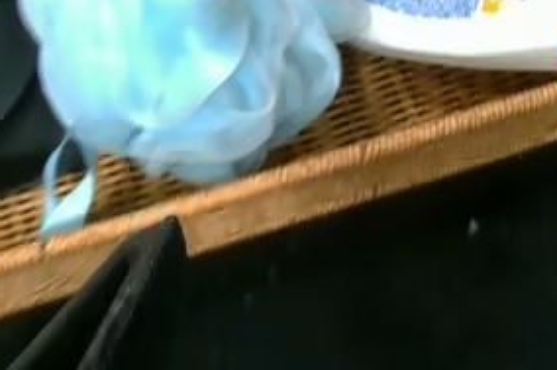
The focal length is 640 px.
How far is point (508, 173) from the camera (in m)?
0.331
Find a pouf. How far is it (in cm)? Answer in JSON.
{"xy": [175, 38], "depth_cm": 22.5}
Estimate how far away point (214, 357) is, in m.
0.305
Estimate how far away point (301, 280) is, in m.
0.315
